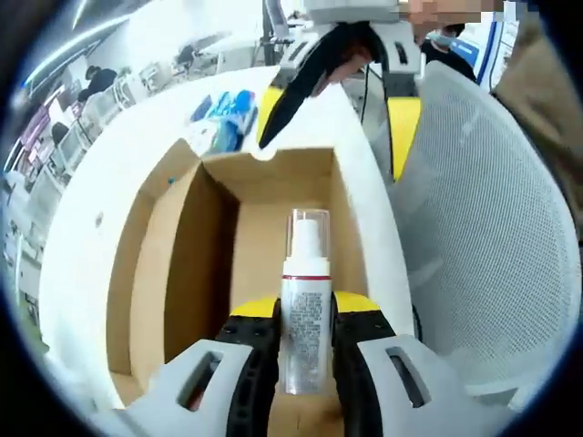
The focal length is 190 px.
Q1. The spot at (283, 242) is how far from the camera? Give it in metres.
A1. Around 0.238 metres.

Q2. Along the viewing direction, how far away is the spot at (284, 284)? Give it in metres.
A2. Around 0.104 metres.

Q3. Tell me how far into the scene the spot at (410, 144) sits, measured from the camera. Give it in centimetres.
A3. Around 9.0 centimetres.

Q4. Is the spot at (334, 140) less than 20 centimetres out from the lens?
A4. No.

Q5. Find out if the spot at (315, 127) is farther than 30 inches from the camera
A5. No.

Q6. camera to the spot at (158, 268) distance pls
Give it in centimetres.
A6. Around 14.3 centimetres.

